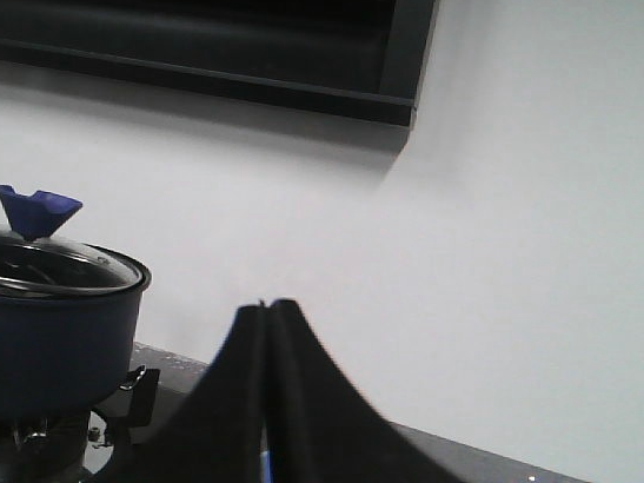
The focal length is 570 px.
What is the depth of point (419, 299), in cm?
60.0
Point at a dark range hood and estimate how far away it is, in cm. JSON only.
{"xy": [305, 12], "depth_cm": 60.0}
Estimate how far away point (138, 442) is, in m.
0.473
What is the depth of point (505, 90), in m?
0.570
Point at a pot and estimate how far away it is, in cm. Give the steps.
Position in the image: (14, 321)
Opposite edges: (20, 194), (20, 419)
Apparent span = 419 - 194 = 225 px
Real span ≈ 14.8 cm
Depth = focal length * real span / apparent span = 570 * 14.8 / 225 = 37.5 cm
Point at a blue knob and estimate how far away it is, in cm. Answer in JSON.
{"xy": [38, 214], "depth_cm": 41.3}
